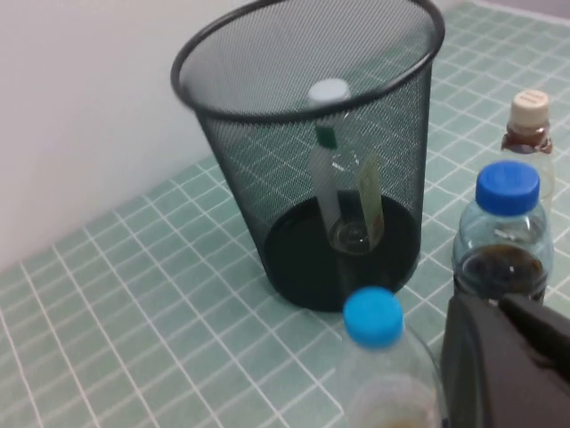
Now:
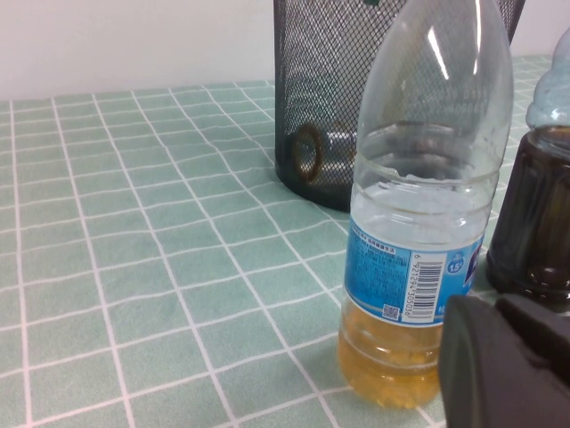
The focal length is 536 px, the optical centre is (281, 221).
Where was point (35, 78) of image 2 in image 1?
[34, 239]
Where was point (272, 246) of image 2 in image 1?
[290, 373]
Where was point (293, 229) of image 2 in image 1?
[301, 348]
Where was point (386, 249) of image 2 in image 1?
out of view
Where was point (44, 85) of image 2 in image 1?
[43, 239]
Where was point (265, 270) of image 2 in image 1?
[293, 404]
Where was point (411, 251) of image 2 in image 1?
out of view
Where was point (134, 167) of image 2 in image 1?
[155, 315]
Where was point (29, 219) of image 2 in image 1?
[101, 409]
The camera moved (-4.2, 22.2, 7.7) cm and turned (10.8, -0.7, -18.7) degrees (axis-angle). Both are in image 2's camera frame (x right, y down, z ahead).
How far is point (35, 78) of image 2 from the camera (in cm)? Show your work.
Same point in image 1: (34, 239)
Lens distortion: small
With the camera's turn undone = (34, 239) rotated by (-10.8, 0.7, 18.7) degrees = (30, 259)
Disparity in y = 259 − 78 = 181 px
Pixels from centre = 259 − 221 = 38 px
Depth = (focal length × move down − pixels from centre × move ahead) ÷ disparity = (536 × 22.2 − 38 × 7.7) ÷ 181 = (11899.2 − 292.6) ÷ 181 = 11606.6 ÷ 181 = 64.1 cm
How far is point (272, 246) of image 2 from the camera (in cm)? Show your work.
Same point in image 1: (290, 373)
Lens distortion: small
With the camera's turn undone = (290, 373) rotated by (-10.8, 0.7, 18.7) degrees = (227, 483)
Disparity in y = 483 − 246 = 237 px
Pixels from centre = 483 − 221 = 262 px
Depth = (focal length × move down − pixels from centre × move ahead) ÷ disparity = (536 × 22.2 − 262 × 7.7) ÷ 237 = (11899.2 − 2017.4) ÷ 237 = 9881.8 ÷ 237 = 41.7 cm
